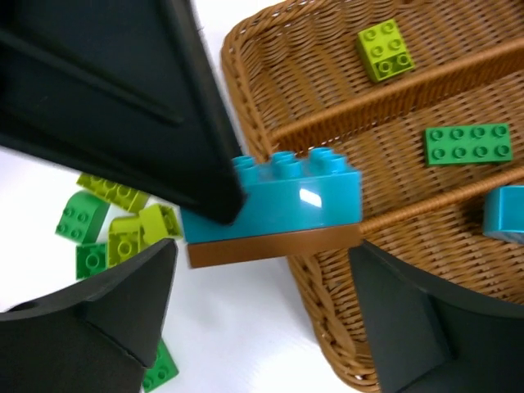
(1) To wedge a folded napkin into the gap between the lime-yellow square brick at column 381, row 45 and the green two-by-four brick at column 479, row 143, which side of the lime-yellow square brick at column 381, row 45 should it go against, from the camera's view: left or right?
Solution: Right.
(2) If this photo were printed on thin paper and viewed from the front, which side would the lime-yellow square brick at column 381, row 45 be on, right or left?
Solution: Right.
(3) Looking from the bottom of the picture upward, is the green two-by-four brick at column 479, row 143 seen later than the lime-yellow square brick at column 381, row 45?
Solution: No.
